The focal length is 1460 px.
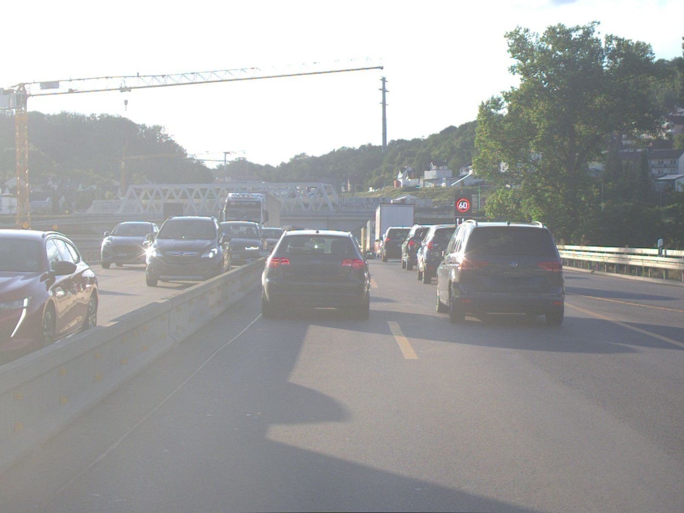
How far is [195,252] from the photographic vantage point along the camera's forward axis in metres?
34.4

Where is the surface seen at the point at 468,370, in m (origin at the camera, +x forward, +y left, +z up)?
(15.32, -1.32, -1.18)

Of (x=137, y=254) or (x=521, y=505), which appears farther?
(x=137, y=254)

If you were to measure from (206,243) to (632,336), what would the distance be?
15.6 meters

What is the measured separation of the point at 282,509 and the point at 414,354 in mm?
9174

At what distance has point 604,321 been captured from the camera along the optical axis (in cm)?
2381

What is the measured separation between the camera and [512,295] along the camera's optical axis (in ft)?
71.6

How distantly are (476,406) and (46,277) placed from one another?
19.4ft

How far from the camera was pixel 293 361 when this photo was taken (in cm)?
1615

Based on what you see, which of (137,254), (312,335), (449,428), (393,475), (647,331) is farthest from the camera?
(137,254)

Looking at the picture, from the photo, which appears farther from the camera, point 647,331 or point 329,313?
point 329,313

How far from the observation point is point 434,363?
16.0m

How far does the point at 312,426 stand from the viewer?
1106 centimetres

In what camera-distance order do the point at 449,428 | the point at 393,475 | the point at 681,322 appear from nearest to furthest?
the point at 393,475
the point at 449,428
the point at 681,322

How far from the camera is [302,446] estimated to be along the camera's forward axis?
10.0 metres

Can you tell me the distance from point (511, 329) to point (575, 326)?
1377mm

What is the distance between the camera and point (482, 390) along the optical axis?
13463 millimetres

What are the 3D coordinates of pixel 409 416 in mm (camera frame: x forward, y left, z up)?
(11710, -541, -1267)

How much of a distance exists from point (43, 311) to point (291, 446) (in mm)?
6137

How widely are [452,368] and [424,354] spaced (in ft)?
4.65

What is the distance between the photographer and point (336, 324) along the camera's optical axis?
2201 cm

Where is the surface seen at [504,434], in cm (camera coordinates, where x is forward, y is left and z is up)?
(1062, -118, -128)

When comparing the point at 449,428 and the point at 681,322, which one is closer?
the point at 449,428
